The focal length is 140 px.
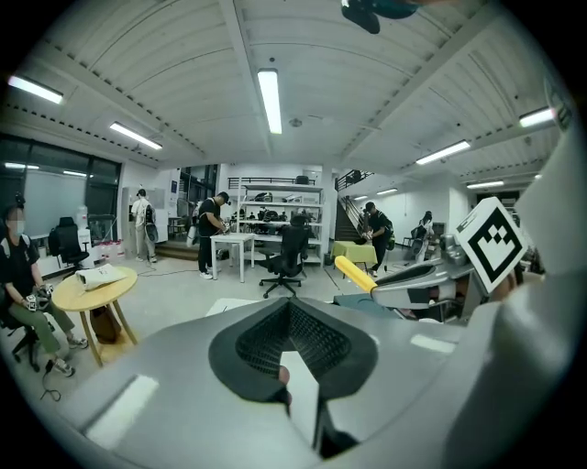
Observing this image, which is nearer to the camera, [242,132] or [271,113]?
[271,113]

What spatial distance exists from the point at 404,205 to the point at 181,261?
7.342 meters

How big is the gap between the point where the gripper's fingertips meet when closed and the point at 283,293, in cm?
202.8

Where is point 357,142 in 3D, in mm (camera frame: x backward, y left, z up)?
(-2433, -1417, 1890)

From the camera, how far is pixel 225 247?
3.430m

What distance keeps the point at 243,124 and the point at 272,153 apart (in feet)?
4.230

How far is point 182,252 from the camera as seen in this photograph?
303.6cm

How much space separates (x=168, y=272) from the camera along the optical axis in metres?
2.126

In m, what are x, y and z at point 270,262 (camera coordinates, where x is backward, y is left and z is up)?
(-1.811, 0.259, -0.403)

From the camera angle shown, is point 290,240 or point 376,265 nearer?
point 290,240

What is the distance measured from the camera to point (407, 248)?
426.2 cm

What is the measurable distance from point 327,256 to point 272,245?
1.502 m

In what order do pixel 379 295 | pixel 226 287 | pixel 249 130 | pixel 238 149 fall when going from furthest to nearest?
1. pixel 238 149
2. pixel 249 130
3. pixel 226 287
4. pixel 379 295

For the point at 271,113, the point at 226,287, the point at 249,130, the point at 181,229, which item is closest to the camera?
the point at 271,113

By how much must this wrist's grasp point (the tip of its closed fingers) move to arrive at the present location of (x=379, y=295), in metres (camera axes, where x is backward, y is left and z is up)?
(-0.043, -0.109, -0.029)

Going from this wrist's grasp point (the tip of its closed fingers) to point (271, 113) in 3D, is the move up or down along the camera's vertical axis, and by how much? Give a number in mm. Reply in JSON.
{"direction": "up", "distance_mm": 1651}

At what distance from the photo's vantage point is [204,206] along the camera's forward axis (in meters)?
2.138

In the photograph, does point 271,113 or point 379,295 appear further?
point 271,113

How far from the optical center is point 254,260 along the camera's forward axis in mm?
3004

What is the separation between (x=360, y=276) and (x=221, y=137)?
3.622 m

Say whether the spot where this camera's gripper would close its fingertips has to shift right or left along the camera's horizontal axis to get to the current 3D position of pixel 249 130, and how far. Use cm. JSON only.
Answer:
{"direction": "left", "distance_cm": 81.0}

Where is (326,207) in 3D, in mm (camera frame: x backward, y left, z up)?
(-3345, -906, 620)

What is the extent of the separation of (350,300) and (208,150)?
14.153ft

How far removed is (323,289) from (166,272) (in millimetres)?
2933

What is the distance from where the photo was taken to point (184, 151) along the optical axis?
289.5cm

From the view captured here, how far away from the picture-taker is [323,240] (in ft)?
11.018

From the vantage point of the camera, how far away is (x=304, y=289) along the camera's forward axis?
6.887 feet
